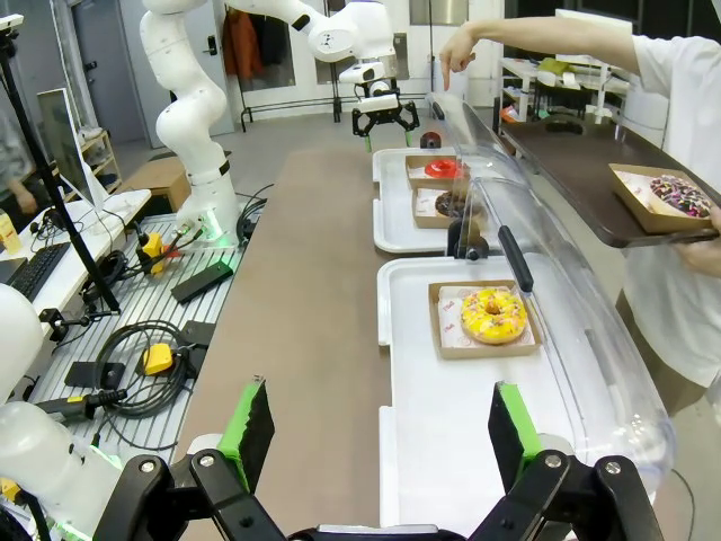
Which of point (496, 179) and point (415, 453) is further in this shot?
point (496, 179)

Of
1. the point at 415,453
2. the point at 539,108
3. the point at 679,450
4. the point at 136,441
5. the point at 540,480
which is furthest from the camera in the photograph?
the point at 539,108

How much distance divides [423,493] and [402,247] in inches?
16.39

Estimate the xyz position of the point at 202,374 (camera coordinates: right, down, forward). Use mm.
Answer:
(-226, 133, 536)

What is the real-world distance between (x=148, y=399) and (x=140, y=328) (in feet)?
0.607

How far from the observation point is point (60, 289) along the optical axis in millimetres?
861

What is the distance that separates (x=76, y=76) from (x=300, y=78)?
2597 millimetres

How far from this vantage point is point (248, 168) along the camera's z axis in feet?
10.525

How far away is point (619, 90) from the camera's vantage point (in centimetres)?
251.6

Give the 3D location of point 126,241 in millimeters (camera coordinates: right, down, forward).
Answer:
(-719, -118, 1101)

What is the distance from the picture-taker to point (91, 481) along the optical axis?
427 mm

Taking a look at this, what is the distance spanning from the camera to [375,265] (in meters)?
0.697

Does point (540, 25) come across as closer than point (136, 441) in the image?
Yes

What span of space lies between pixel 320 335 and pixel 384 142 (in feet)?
10.317

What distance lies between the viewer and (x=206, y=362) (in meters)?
0.554

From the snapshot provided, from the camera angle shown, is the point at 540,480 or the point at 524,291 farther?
the point at 524,291

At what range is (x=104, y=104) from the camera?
12.273 ft

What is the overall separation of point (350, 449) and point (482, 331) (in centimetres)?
22.7

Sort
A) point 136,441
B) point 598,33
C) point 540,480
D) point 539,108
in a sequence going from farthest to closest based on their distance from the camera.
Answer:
1. point 539,108
2. point 136,441
3. point 598,33
4. point 540,480

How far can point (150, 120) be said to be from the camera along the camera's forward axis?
12.586ft

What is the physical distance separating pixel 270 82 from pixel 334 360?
417.3cm

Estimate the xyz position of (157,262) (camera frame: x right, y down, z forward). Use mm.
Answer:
(-520, -47, 947)

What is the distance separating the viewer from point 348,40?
2.382 feet
